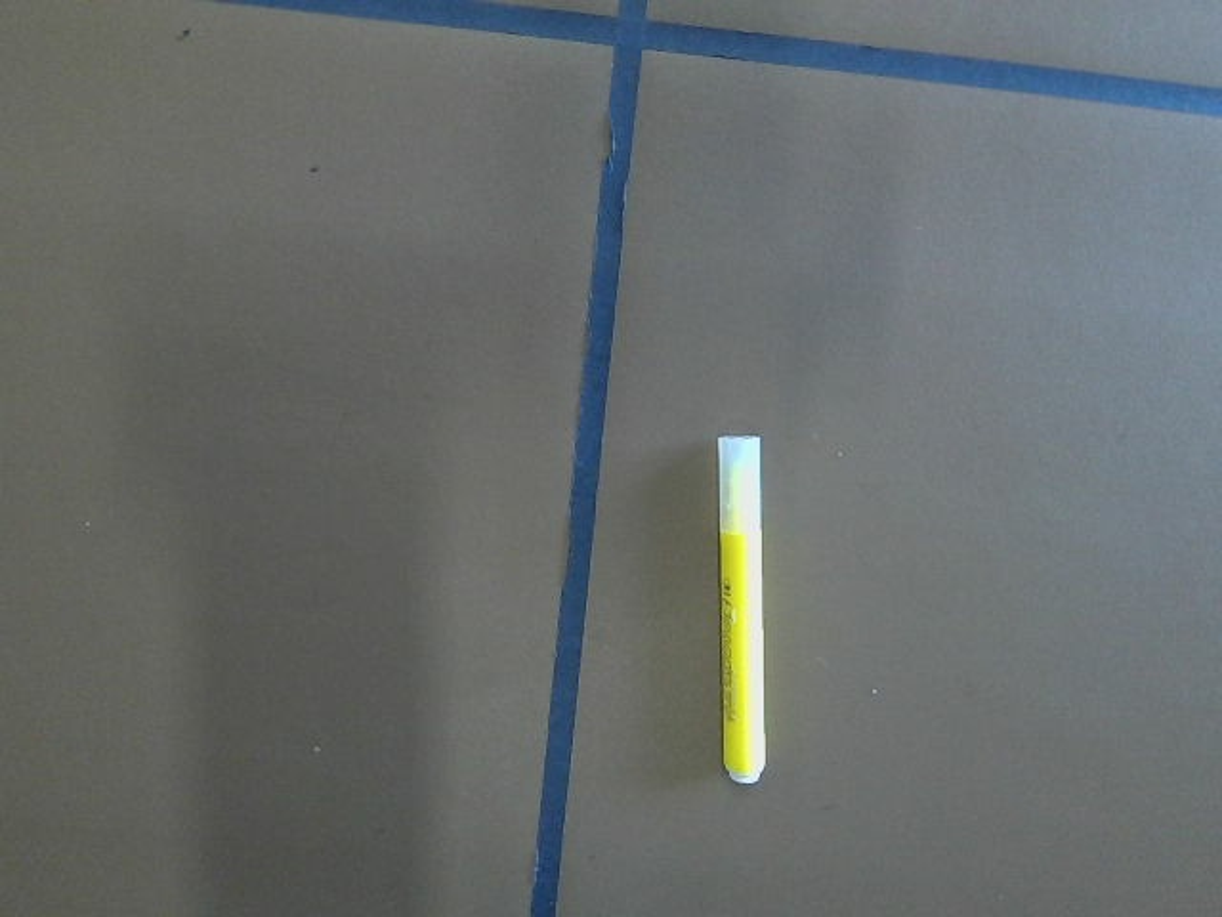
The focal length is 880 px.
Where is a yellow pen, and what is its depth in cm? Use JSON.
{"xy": [743, 608], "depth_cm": 33.6}
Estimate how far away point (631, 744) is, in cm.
34.8
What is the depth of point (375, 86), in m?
0.321
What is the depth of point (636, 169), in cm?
32.7
